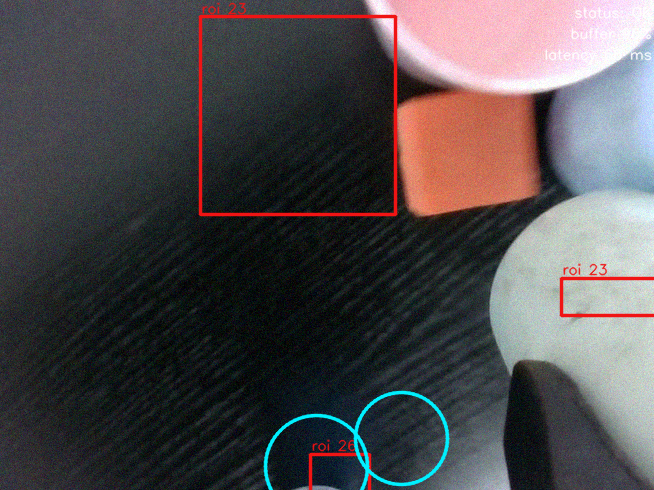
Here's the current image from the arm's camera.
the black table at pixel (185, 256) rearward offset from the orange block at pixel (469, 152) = 49mm.
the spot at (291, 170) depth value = 259mm.
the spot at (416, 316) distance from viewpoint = 267mm.
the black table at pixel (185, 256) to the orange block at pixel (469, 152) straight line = 125mm.
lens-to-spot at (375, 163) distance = 259mm.
